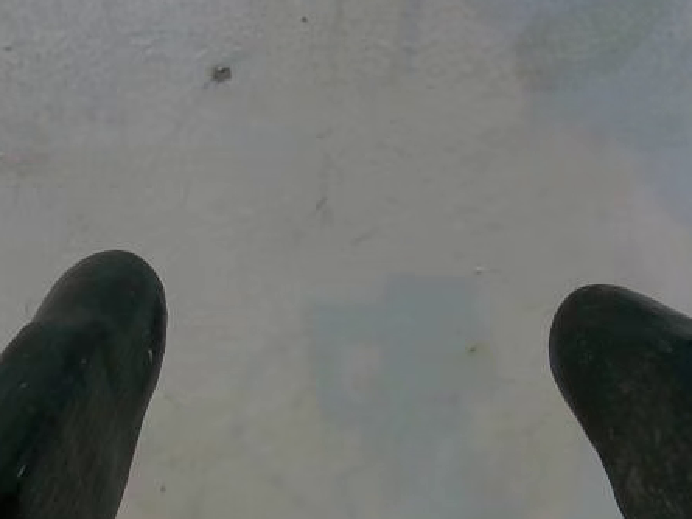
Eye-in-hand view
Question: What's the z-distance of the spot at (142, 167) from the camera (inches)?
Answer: 12.0in.

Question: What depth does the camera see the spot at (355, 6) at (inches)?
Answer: 11.6in.

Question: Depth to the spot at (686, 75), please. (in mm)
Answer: 357mm.

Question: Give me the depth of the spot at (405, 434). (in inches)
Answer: 17.6in.

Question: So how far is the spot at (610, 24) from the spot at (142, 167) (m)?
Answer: 0.249m.

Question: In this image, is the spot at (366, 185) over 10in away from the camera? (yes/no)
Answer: Yes.

